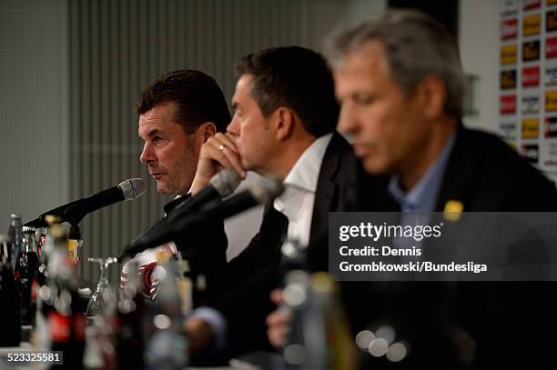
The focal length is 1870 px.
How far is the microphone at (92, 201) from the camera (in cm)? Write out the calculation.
Edge pixels: (25, 226), (144, 180)
Real size across the view ~ 34.2 cm
Size in the image = sqrt((144 - 25)**2 + (226 - 180)**2) = 128 px
Distance from the camera = focal length * real size / size in the image = 1870 * 34.2 / 128 = 499.6 cm
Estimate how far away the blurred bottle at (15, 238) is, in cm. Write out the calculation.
Edge pixels: (16, 213), (13, 269)
Real size across the view ~ 14.7 cm
Size in the image = sqrt((16 - 13)**2 + (269 - 213)**2) = 56 px
Distance from the camera = focal length * real size / size in the image = 1870 * 14.7 / 56 = 490.9 cm
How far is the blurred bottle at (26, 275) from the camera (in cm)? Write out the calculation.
Edge pixels: (30, 227), (22, 324)
Real size across the view ~ 26.3 cm
Size in the image = sqrt((30 - 22)**2 + (324 - 227)**2) = 97 px
Distance from the camera = focal length * real size / size in the image = 1870 * 26.3 / 97 = 507.0 cm
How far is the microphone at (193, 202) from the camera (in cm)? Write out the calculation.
Edge pixels: (136, 245), (235, 171)
Real size across the view ~ 23.0 cm
Size in the image = sqrt((235 - 136)**2 + (245 - 171)**2) = 124 px
Distance from the camera = focal length * real size / size in the image = 1870 * 23.0 / 124 = 346.9 cm
